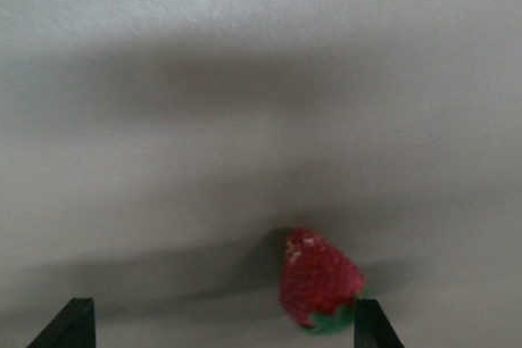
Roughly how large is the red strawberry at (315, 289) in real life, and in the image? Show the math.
Actual span: about 2.8 cm
Endpoints: (303, 326), (331, 246)
Apparent span = sqrt((331 - 303)^2 + (326 - 246)^2) = 85 px
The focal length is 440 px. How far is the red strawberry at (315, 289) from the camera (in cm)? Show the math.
Depth = focal length * actual span / apparent span = 440 * 2.8 / 85 = 14.5 cm
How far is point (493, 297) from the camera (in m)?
0.177
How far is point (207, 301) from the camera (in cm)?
16.9
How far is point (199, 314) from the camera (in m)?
0.170
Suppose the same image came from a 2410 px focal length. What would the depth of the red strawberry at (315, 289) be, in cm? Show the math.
Depth = focal length * actual span / apparent span = 2410 * 2.8 / 85 = 79.4 cm
